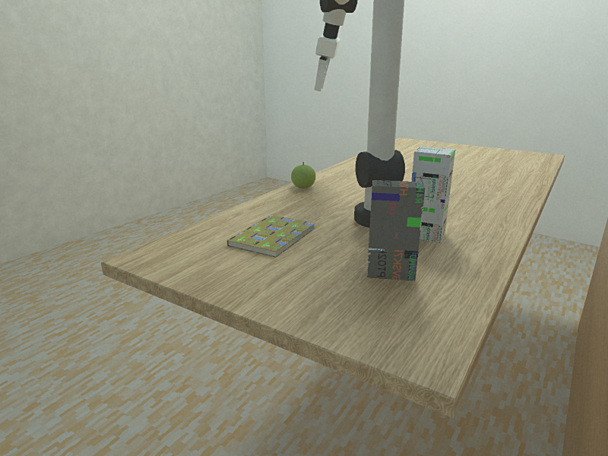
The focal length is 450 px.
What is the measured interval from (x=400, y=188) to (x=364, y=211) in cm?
30.2

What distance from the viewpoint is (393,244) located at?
79.0 centimetres

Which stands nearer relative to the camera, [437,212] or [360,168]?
[437,212]

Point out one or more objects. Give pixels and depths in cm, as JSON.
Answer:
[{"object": "book", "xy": [271, 235], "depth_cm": 97.0}, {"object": "box", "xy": [437, 188], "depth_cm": 93.0}]

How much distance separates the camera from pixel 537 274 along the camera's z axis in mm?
2425

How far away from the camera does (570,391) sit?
1.590 metres

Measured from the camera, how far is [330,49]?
1334 mm

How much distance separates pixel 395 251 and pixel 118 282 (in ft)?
6.349

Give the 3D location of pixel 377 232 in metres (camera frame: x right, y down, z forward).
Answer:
(0.129, 0.007, 0.786)

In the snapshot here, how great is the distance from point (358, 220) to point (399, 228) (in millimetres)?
290

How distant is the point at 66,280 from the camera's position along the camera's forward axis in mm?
2357

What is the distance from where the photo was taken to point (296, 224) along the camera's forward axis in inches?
40.66

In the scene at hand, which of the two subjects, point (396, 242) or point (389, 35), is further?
point (389, 35)

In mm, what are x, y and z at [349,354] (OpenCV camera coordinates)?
(63, 174, 616)

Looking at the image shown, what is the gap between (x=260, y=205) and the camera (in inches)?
47.21

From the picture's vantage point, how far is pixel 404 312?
0.713m

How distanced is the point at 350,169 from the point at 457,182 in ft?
1.176

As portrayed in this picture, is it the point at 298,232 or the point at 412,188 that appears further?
the point at 298,232
